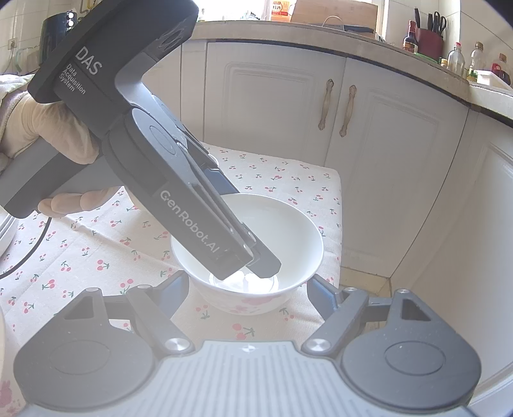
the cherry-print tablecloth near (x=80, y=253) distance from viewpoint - 8 inches
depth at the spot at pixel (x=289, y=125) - 24 inches
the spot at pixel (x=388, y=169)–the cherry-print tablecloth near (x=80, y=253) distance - 28 inches
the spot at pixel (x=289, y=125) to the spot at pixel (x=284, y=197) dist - 15 inches
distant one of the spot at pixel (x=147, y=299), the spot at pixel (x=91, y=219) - the spot at pixel (x=91, y=219)
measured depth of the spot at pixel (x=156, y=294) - 4 inches
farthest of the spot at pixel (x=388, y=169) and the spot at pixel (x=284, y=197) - the spot at pixel (x=388, y=169)
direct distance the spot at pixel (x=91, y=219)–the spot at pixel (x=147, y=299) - 9 inches
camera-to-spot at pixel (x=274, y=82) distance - 22 inches
